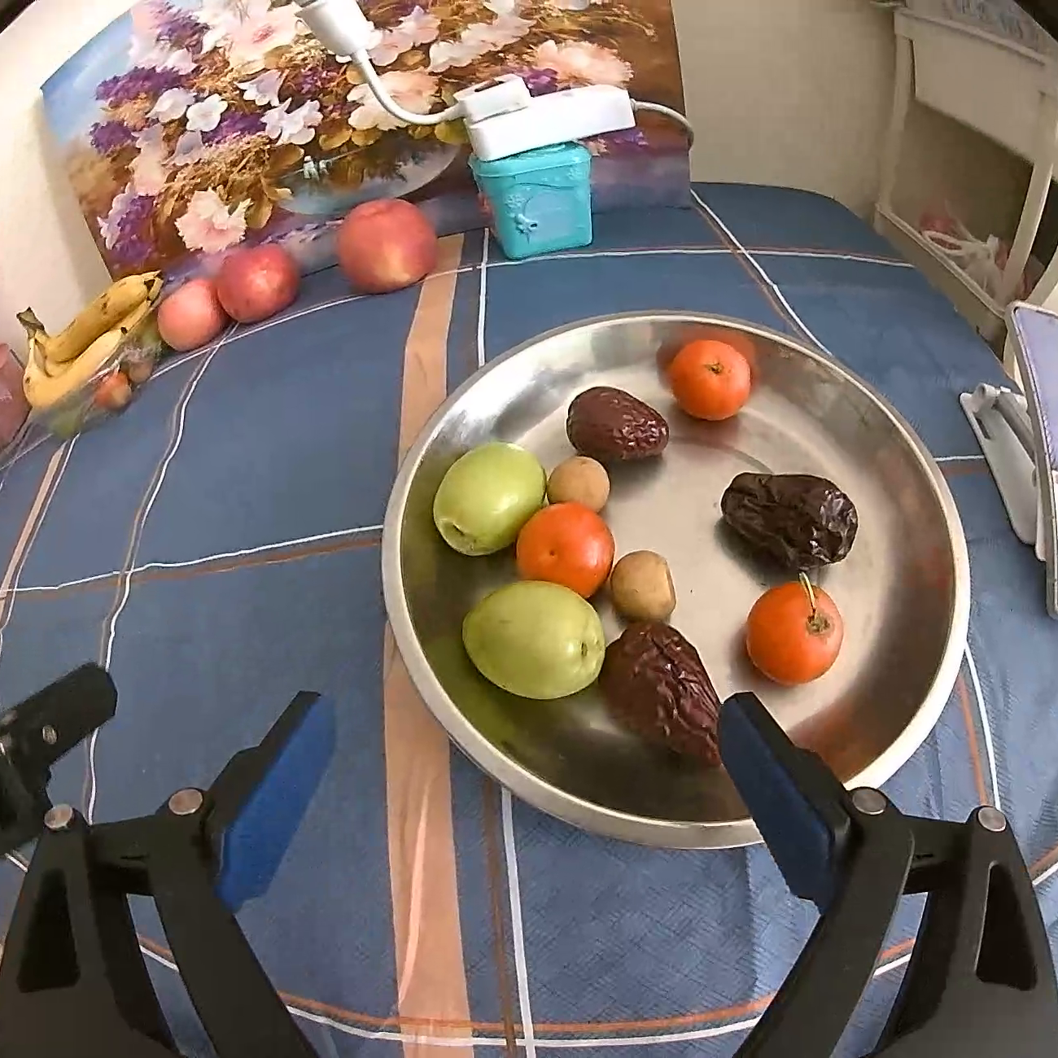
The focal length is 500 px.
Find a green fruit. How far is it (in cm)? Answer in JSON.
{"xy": [531, 637], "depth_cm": 15.3}
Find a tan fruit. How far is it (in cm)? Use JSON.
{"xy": [640, 582], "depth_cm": 17.2}
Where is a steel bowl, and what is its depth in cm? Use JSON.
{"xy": [563, 754], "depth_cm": 15.5}
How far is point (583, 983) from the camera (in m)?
0.124
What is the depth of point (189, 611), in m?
0.222
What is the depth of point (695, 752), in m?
0.143
